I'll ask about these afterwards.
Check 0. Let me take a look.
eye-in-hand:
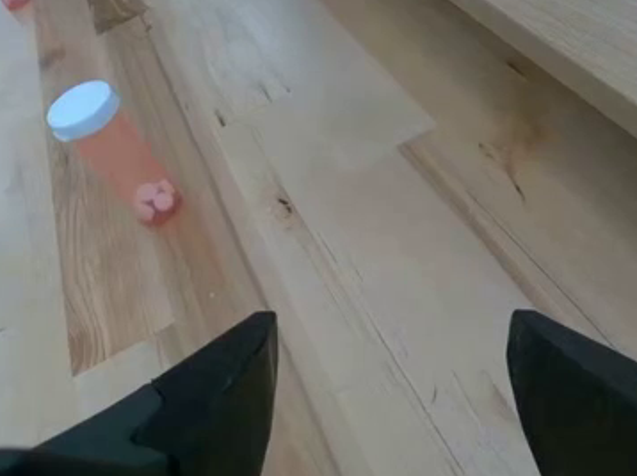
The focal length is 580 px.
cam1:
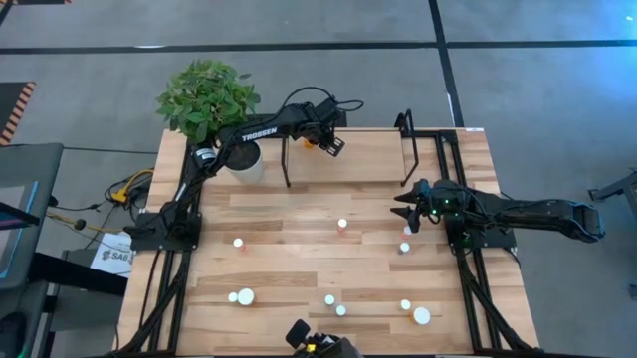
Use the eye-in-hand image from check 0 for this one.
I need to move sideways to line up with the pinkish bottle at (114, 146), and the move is 0.103 m left.
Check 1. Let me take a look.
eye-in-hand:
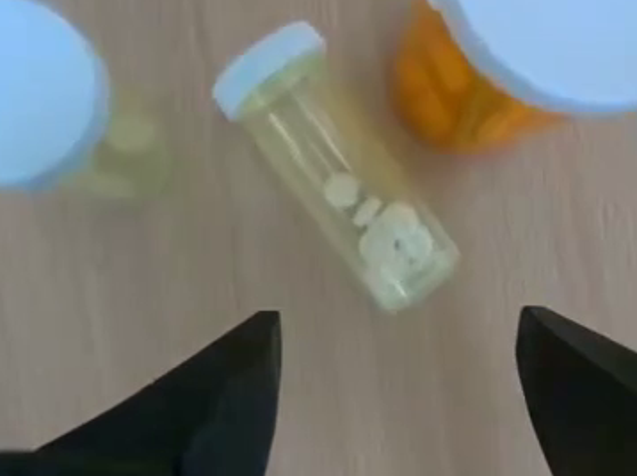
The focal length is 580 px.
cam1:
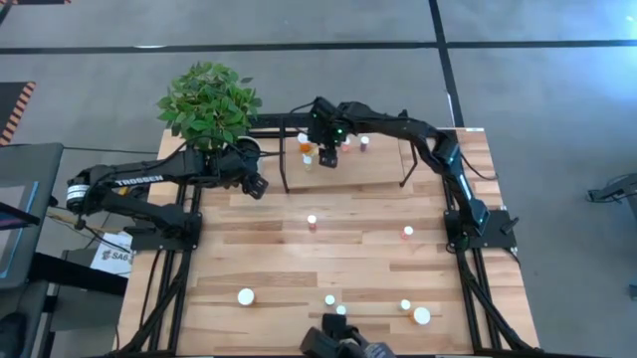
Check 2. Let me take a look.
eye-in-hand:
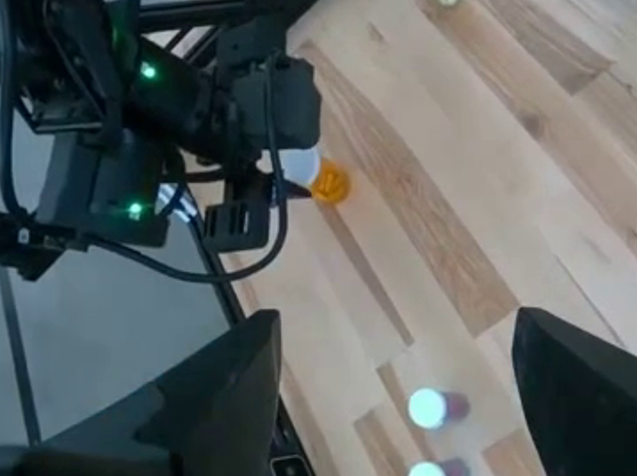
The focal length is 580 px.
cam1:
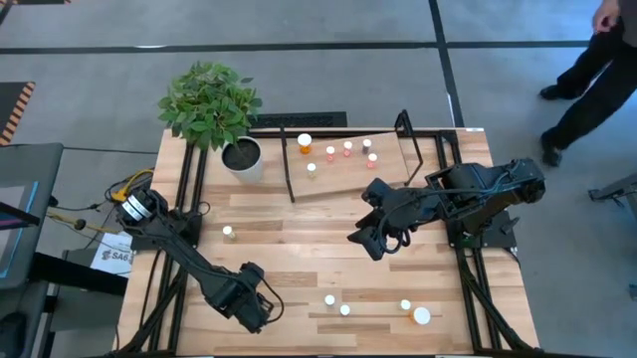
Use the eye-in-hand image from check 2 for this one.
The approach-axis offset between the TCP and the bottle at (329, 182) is 0.429 m.
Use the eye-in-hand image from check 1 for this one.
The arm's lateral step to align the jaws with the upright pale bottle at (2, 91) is 0.056 m left.
